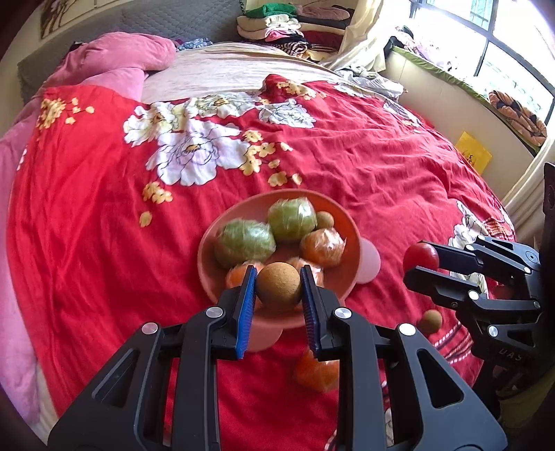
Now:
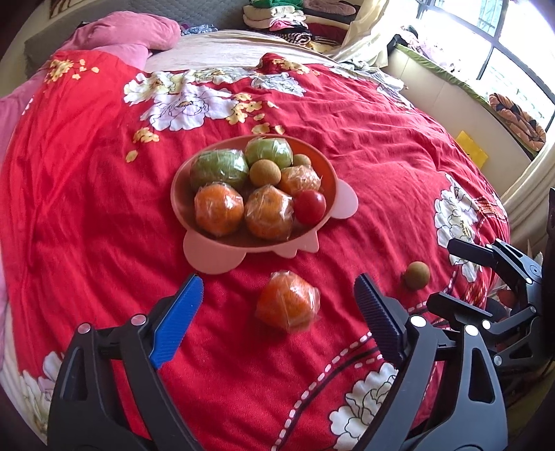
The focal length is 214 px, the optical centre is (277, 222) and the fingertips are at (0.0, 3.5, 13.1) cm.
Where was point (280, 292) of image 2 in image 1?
[317, 367]
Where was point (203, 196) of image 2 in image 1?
[235, 279]
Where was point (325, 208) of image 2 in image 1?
[351, 275]
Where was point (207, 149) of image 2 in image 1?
[228, 215]
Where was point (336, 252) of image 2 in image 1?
[361, 313]
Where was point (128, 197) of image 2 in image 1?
[152, 272]
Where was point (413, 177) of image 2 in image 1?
[428, 217]
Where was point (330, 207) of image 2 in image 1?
[355, 273]
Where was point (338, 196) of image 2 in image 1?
[362, 259]
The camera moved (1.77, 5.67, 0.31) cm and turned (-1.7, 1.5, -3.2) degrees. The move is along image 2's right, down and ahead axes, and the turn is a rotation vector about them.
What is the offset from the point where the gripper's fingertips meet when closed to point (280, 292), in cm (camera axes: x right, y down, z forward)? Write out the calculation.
Match in image 1: (317, 367)
Lens distortion: too large to triangulate
Estimated depth ≈ 12.5 cm
Right of the camera = (x − centre x) × depth / focal length = (280 − 277) × 12.5 / 214 = 0.2 cm
Down from the camera = (y − centre y) × depth / focal length = (292 − 222) × 12.5 / 214 = 4.1 cm
From the fingertips = (right, down, depth) − fingertips = (0.2, 4.1, 12.5) − (0.0, 3.5, 13.1) = (0.2, 0.6, -0.6) cm
Between the fingers? yes
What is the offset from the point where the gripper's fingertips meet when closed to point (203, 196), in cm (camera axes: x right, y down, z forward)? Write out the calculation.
Match in image 1: (235, 279)
Lens distortion: small
Corrected for the turn = (235, 279) rotated by (1.7, -1.5, 3.2) degrees = (227, 270)
Disparity in y = 270 − 196 = 74 px
Pixels from centre = 270 − 222 = 48 px
Depth = (focal length × move down − pixels from centre × move ahead) / disparity = (214 × 5.67 − 48 × 0.31) / 74 = (1213.38 − 14.88) / 74 = 1198.5 / 74 = 16.2 cm
Right of the camera ≈ -5.9 cm
Down from the camera ≈ -2.0 cm
From the fingertips = (right, down, depth) − fingertips = (-5.9, -2.0, 16.2) − (0.0, 3.5, 13.1) = (-5.9, -5.5, 3.1) cm
Between the fingers? no
